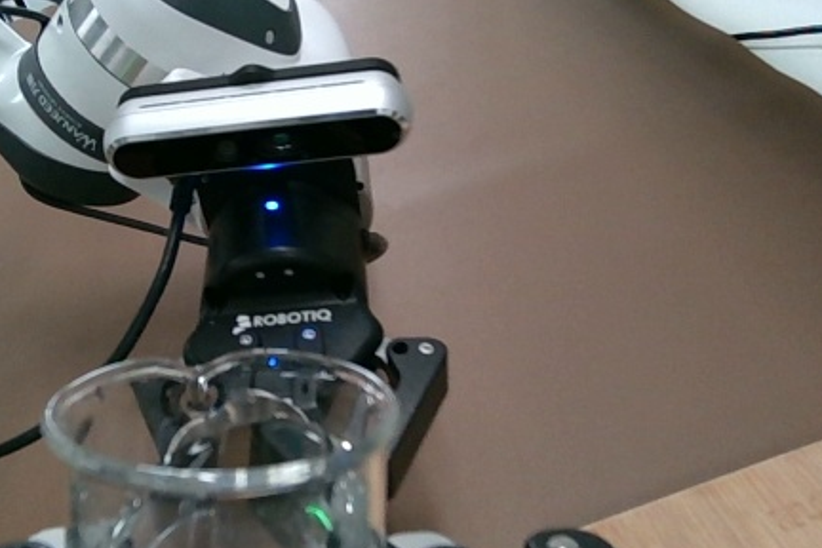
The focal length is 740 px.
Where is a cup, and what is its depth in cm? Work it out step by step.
Position in the image: (227, 543)
Edges: (71, 519), (383, 512)
Span in the image = √((383 - 71)² + (519 - 512)²) = 312 px
Physical span ≈ 5.2 cm
Distance = focal length · physical span / span in the image = 740 · 5.2 / 312 = 12.3 cm
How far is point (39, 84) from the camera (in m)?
0.355
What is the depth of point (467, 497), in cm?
37.1
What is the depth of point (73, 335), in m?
0.547
